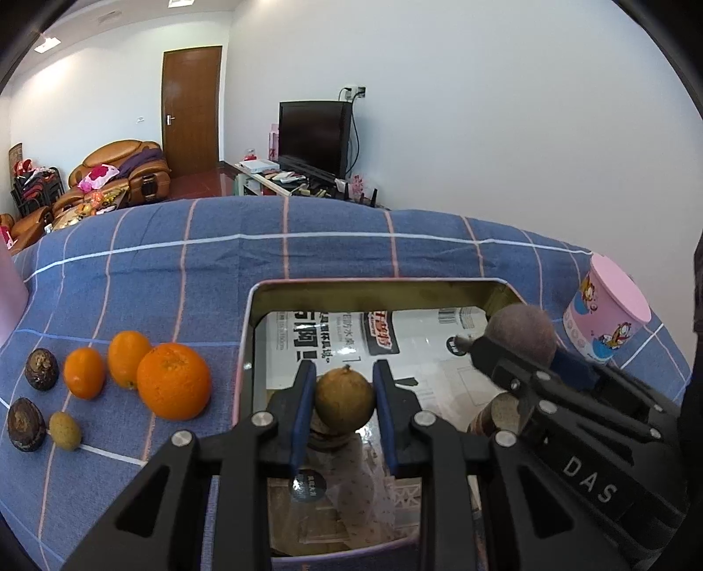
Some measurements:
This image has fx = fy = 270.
[request] Out of pixel column 176, row 330 and pixel column 275, row 143, which is closer in?
[reply] pixel column 176, row 330
[request] does the camera sit more than 6 cm from pixel column 277, row 496
[reply] yes
[request] pixel column 154, row 311 further than 7 cm from cam
[reply] yes
[request] Is pixel column 262, row 433 or is pixel column 352, row 262 the farther one from the camera?
[reply] pixel column 352, row 262
[request] What is the distance between the camera and pixel column 425, row 300 in centimeters? Number only.
[reply] 20.5
[request] what is distance between pixel column 425, row 300 and pixel column 154, row 311
Use centimeters. Number only.
[reply] 22.2
